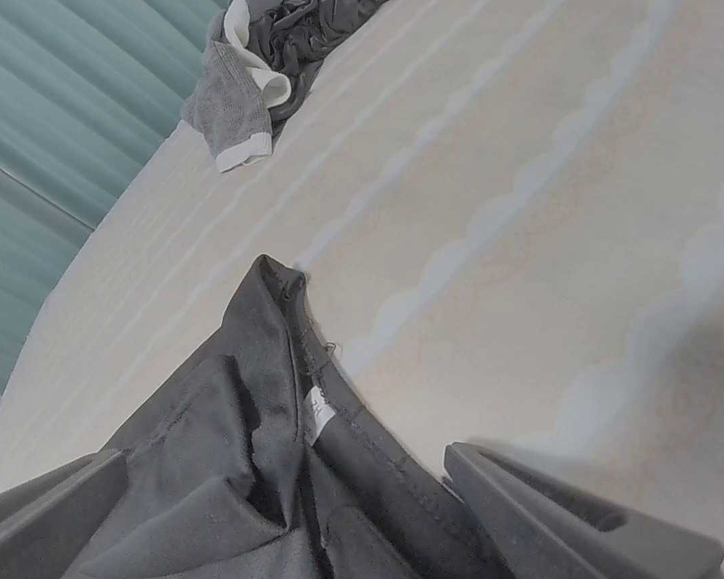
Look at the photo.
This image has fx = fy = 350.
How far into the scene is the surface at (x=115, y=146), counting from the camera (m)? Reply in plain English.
The surface at (x=115, y=146) is at a depth of 1.250 m.

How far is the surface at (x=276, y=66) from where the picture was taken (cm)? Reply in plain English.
In this image, the depth of the surface at (x=276, y=66) is roughly 35.9 cm.

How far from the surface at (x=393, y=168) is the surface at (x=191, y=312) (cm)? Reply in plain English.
The vector from the surface at (x=191, y=312) to the surface at (x=393, y=168) has a length of 18.4 cm.

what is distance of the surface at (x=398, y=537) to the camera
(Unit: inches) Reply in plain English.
The estimated depth of the surface at (x=398, y=537) from the camera is 3.7 in.

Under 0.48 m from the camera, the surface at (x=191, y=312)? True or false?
True.

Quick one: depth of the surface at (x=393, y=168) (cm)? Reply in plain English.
Relative to the camera, the surface at (x=393, y=168) sits at a depth of 20.0 cm.

